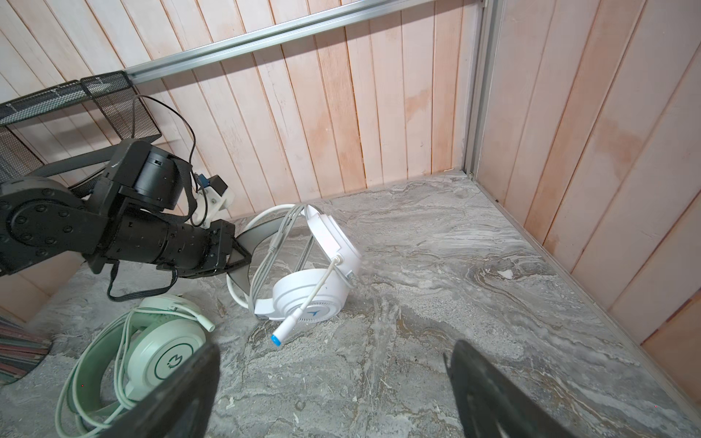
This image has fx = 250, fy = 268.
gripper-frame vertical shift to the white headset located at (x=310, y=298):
Down by 12cm
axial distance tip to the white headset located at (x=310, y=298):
15cm
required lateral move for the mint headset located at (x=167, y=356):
Left
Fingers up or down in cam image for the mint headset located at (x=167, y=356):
Down
